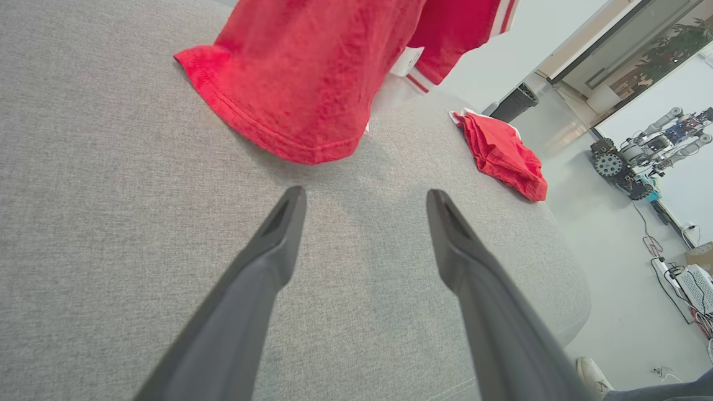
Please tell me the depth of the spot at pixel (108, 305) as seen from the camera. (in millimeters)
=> approx. 157 mm
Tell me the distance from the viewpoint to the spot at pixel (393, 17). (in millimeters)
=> approx. 197 mm
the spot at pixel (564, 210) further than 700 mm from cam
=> yes
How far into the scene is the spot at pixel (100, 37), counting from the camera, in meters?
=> approx. 0.226 m
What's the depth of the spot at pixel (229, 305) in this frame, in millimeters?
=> approx. 64 mm
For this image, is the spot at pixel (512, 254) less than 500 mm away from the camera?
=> yes
